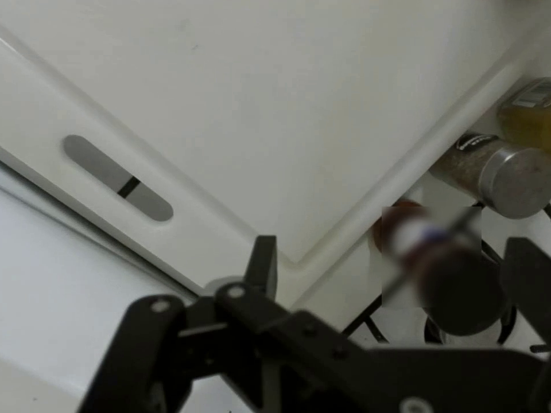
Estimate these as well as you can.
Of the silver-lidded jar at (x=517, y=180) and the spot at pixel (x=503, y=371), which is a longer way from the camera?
The silver-lidded jar at (x=517, y=180).

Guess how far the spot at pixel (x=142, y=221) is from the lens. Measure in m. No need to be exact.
Approx. 0.27 metres.

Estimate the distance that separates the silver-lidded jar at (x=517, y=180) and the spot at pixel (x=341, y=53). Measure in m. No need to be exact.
Approx. 0.13 metres.

